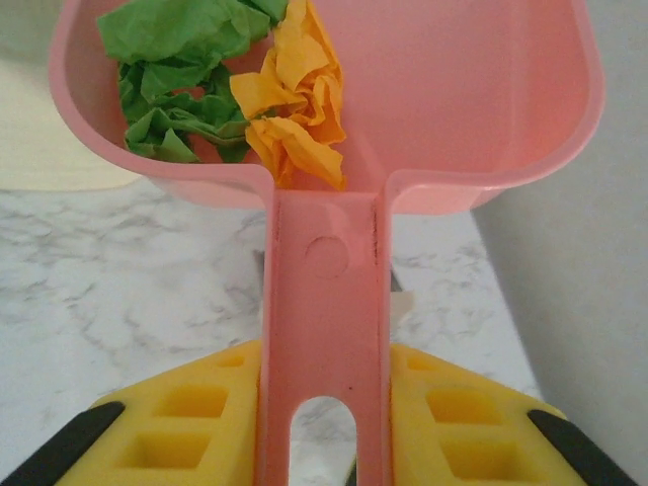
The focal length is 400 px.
extra depth of the pink dustpan at 456,111 over point 273,204 (mm): 45
depth to point 201,279 (mm): 426
sensor-to-point 149,441 distance (mm): 61
depth at point 222,391 (mm): 71
